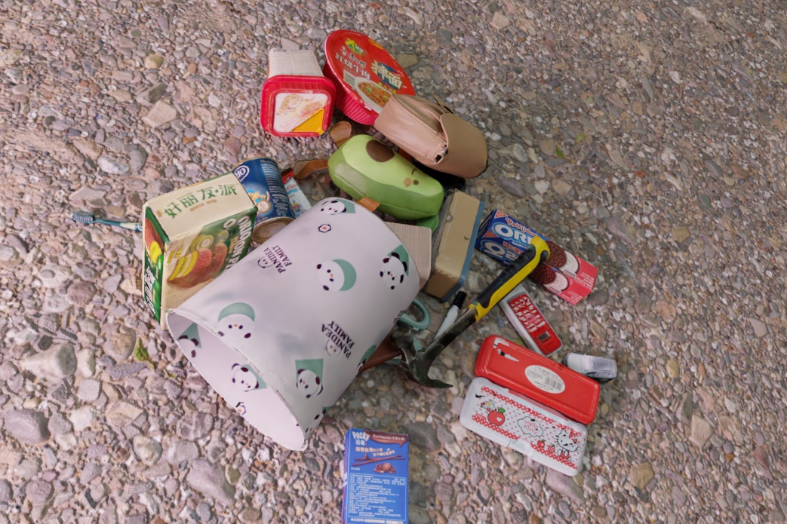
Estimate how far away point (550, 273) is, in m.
1.137
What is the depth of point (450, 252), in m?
1.069
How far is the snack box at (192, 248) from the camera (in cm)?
86.8
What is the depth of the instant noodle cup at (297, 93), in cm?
113.8
